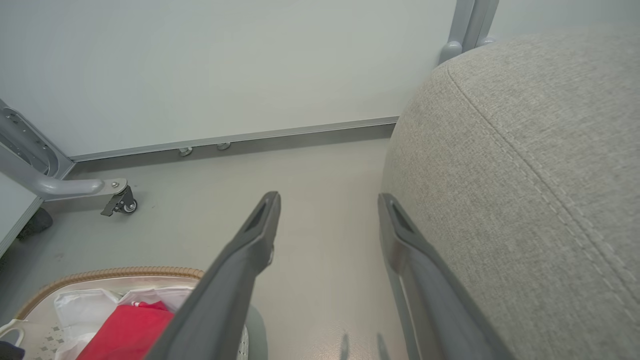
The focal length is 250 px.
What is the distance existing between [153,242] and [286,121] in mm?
394

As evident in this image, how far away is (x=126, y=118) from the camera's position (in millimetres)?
547

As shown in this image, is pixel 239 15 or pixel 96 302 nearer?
pixel 96 302

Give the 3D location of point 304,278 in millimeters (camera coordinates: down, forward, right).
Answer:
(175, 428, -27)

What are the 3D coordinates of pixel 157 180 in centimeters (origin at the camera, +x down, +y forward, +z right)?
(0.5, 64.1, -43.0)

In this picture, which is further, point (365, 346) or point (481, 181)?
point (365, 346)

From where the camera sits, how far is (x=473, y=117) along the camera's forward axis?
0.587 feet

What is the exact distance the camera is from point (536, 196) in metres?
0.130

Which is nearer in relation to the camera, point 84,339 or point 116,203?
point 84,339

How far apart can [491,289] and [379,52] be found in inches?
17.85

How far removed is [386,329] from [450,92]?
0.340m

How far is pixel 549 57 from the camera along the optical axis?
0.174 meters

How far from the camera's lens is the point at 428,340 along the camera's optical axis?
60 millimetres

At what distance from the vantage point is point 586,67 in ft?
0.507

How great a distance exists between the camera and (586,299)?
0.330ft

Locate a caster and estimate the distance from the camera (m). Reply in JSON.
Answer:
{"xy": [123, 200], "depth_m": 0.542}

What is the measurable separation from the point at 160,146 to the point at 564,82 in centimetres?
73.1

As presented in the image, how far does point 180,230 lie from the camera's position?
528 mm
